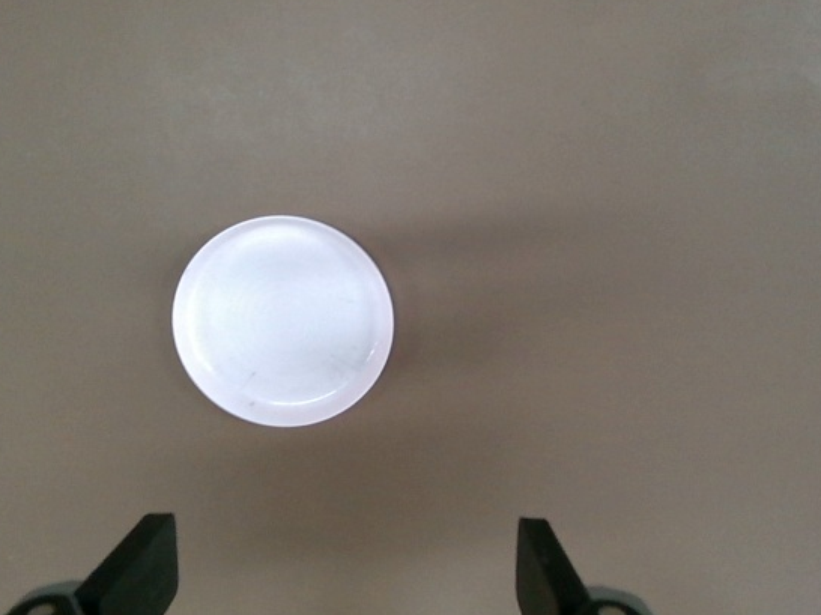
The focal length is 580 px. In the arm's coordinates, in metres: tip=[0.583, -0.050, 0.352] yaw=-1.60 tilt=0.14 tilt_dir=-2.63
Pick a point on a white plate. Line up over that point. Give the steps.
White plate: at (281, 305)
Going straight down, the gripper lands at: (344, 295)
Error right in the image ~ -0.055 m
Error up in the image ~ -0.009 m
Image right, in the arm's axes = (cos(yaw), sin(yaw)) = (cos(-1.60), sin(-1.60)) = (-0.029, -1.000)
Image up, in the arm's axes = (-sin(yaw), cos(yaw)) = (1.000, -0.029)
Move = error right * image right + error up * image up = -0.055 * (-0.029, -1.000) + (-0.009) * (1.000, -0.029) = (-0.007, 0.055) m
Target = tip + move = (0.583, -0.050) + (-0.007, 0.055) = (0.576, 0.005) m
Distance to move = sqrt((-0.007)**2 + 0.055**2) = 0.055 m
Lined up already (within 0.02 m)? 0.055 >= 0.02, so no
